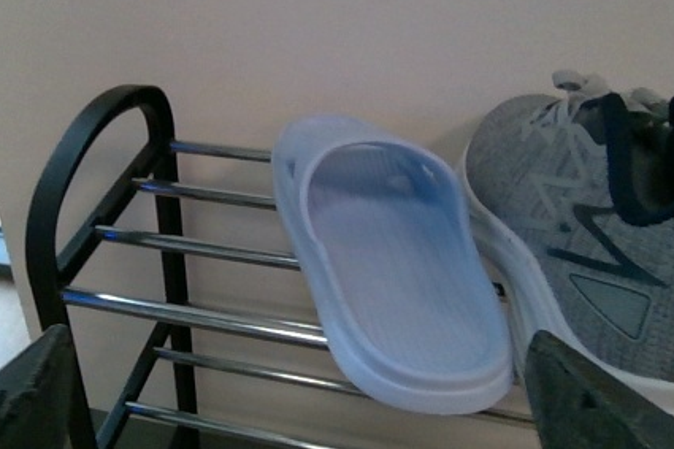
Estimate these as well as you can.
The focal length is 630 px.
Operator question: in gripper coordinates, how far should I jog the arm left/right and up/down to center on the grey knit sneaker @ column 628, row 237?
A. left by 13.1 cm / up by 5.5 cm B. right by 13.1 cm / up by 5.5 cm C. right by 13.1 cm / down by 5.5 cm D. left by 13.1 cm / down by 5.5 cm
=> C
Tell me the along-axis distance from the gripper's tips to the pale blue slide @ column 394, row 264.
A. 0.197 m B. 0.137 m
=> A
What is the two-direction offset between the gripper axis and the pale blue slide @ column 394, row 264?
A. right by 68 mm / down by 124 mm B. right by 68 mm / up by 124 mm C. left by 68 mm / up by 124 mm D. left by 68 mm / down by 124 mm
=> A
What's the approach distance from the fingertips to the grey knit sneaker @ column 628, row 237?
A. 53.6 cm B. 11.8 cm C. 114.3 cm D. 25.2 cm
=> B
